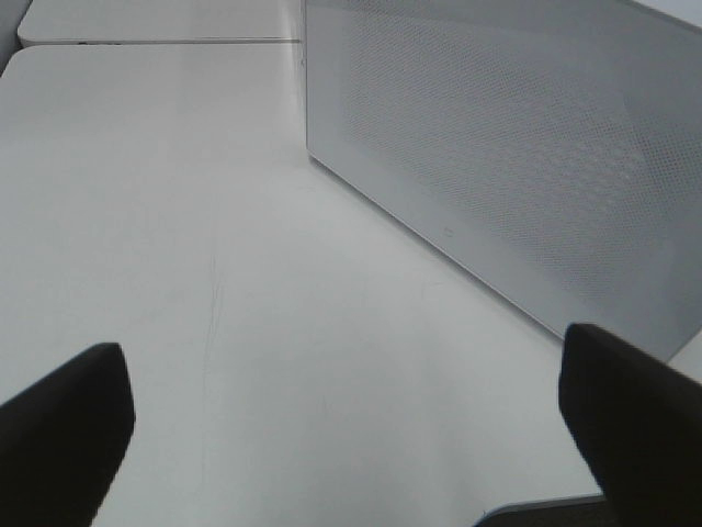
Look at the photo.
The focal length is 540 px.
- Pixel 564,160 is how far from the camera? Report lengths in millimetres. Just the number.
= 337
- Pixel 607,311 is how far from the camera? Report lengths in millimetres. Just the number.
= 373
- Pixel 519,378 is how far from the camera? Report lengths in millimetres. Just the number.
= 411
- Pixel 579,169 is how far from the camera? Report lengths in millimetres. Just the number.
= 331
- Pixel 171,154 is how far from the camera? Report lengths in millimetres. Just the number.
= 559
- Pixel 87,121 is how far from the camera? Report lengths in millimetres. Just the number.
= 587
